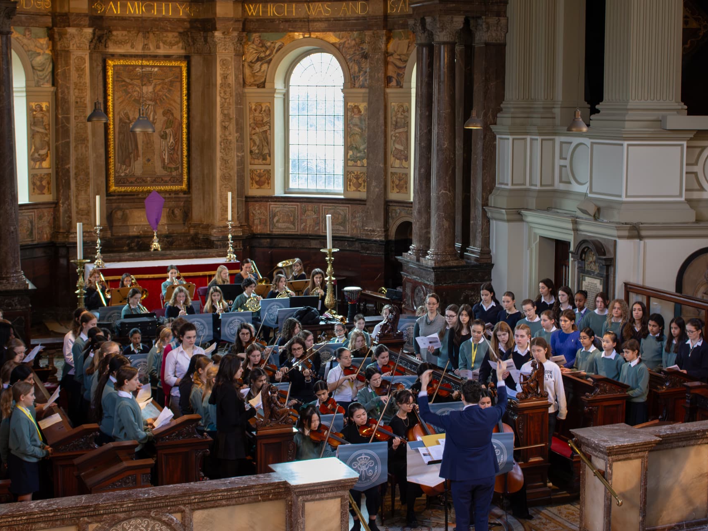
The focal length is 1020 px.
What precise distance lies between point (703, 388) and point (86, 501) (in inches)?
256

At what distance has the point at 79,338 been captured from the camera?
11.8 m

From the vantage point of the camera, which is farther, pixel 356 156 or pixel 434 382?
pixel 356 156

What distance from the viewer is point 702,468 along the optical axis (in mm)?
8161

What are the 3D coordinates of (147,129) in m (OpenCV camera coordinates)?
(-3.82, -2.51, 18.84)

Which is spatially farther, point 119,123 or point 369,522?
point 119,123

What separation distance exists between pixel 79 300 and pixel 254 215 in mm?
5598

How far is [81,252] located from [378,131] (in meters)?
6.96

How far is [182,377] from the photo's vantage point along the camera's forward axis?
36.8ft

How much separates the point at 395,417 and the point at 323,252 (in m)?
11.7

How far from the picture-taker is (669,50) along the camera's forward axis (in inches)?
557

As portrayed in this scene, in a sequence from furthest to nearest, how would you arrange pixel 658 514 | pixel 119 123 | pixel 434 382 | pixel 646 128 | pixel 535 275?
pixel 119 123 → pixel 535 275 → pixel 646 128 → pixel 434 382 → pixel 658 514

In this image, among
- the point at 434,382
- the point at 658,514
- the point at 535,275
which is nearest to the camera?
the point at 658,514

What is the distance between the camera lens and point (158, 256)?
755 inches

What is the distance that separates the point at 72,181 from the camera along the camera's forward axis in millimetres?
19912

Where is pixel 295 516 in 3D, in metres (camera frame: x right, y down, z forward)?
(-0.41, 1.77, 7.19)

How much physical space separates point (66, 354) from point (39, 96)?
29.4ft

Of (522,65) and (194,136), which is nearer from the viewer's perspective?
(522,65)

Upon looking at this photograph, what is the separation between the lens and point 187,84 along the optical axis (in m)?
20.9

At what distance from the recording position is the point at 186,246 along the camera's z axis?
69.4ft

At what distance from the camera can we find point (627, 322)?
39.8ft

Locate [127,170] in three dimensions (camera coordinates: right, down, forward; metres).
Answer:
(-4.62, -1.93, 20.81)

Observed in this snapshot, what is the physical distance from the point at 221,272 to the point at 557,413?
684 cm
